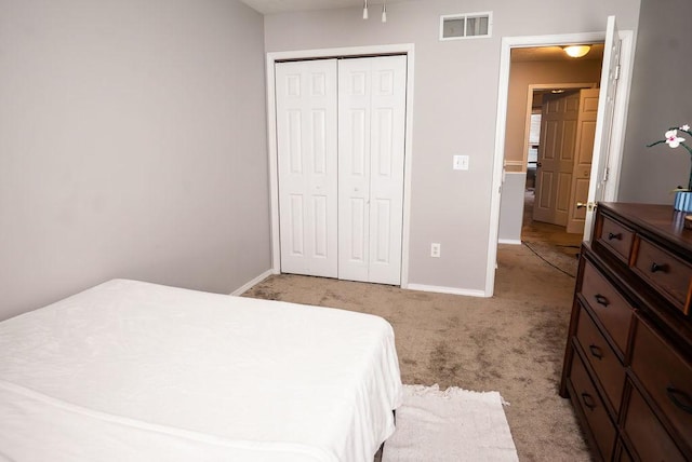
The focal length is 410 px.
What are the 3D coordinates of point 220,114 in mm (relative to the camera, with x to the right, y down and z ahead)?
(-968, -894, 3135)

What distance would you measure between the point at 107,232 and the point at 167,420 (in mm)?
1445

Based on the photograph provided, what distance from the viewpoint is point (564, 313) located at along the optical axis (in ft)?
10.6

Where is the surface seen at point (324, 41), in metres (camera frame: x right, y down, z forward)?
(-0.18, -1.66, 3.57)

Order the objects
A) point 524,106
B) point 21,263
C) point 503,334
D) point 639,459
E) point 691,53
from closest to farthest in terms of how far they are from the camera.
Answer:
point 639,459, point 21,263, point 691,53, point 503,334, point 524,106

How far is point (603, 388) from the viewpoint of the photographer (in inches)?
62.2

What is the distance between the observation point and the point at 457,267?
3607 mm

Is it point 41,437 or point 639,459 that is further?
point 639,459

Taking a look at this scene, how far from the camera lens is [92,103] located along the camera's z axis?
80.6 inches

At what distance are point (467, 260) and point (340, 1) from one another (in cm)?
242

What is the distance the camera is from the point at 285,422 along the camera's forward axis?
104 centimetres

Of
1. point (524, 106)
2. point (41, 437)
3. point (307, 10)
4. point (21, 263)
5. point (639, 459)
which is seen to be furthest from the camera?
point (524, 106)

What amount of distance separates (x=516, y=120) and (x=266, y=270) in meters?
3.99

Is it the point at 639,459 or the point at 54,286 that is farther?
the point at 54,286

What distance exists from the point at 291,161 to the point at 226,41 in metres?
1.16

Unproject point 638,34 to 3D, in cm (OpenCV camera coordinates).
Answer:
(208, -140, 289)

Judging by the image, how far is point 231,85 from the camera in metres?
3.27

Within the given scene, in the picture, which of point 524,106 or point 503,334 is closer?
point 503,334

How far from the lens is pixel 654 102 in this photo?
2.54 meters

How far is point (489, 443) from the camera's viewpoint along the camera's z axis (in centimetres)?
184

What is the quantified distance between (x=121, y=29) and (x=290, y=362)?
2.02 m

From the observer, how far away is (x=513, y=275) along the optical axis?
413 centimetres

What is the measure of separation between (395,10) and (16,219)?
300cm
